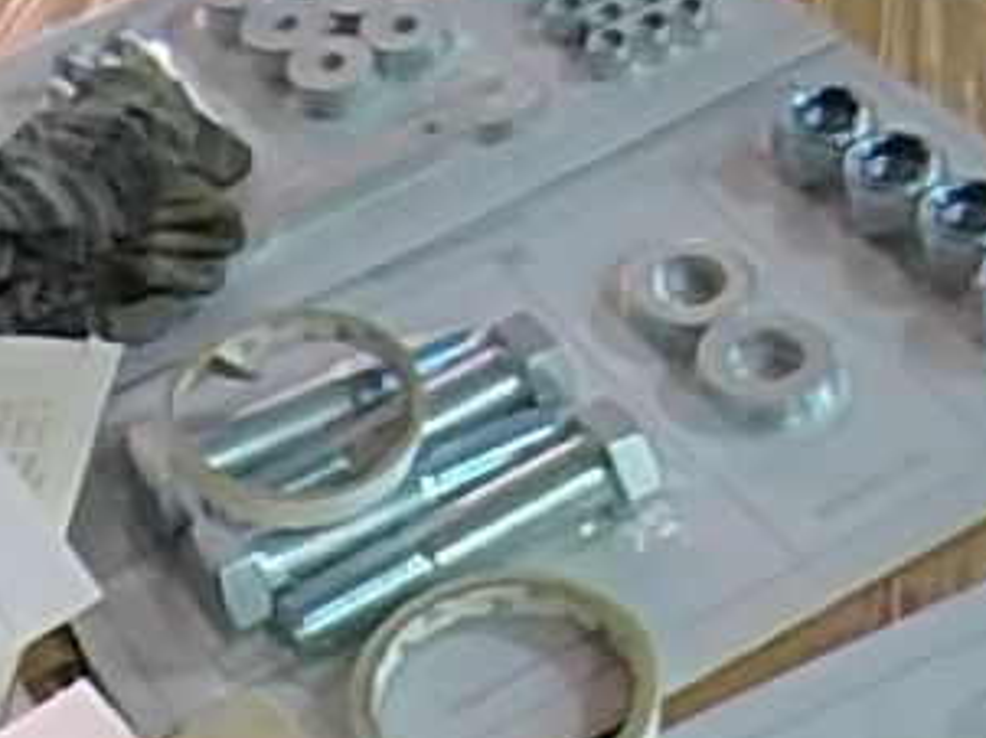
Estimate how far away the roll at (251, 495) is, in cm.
59.6
